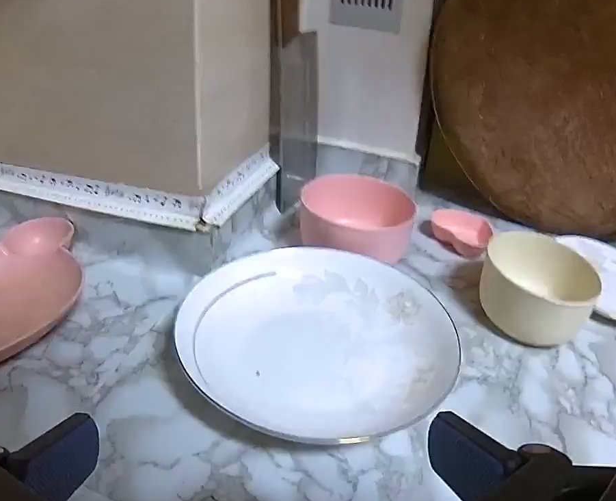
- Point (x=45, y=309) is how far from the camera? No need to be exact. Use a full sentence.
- Point (x=45, y=309) appears at a camera distance of 39 cm.
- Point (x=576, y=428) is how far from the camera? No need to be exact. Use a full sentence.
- Point (x=576, y=428) appears at a camera distance of 34 cm.
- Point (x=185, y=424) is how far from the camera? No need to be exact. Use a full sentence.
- Point (x=185, y=424) appears at a camera distance of 32 cm.
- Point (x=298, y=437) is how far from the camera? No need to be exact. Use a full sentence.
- Point (x=298, y=437) appears at a camera distance of 29 cm.
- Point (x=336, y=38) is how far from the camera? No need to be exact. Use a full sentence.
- Point (x=336, y=38) appears at a camera distance of 57 cm.
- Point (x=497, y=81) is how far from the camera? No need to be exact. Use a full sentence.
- Point (x=497, y=81) appears at a camera distance of 52 cm.
